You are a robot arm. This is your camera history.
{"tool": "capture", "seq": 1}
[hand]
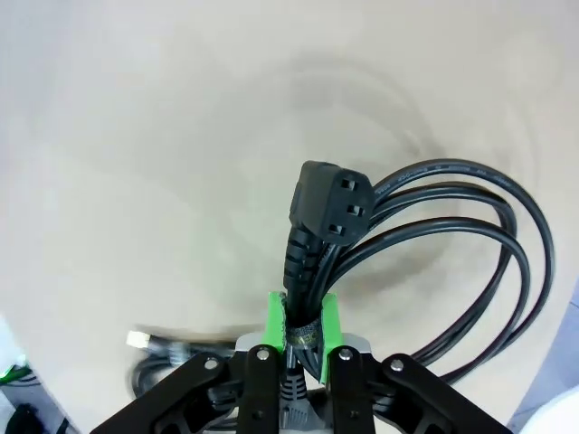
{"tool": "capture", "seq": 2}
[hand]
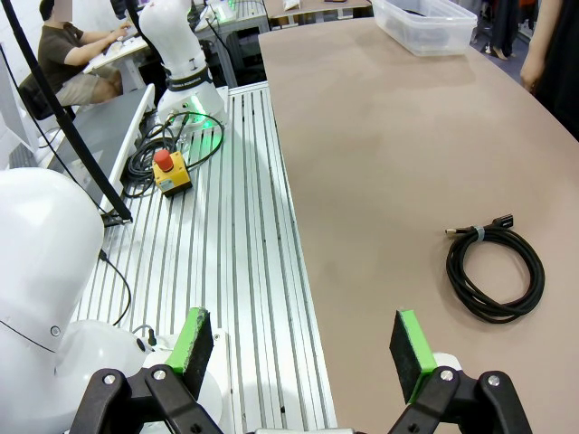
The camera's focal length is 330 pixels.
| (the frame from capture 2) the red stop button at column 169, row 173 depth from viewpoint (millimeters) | 702 |
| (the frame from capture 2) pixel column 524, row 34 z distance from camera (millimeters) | 2938 |
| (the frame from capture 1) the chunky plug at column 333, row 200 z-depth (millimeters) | 97 |
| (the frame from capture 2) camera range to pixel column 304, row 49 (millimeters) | 812 |
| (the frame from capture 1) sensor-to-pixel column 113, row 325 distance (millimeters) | 236 |
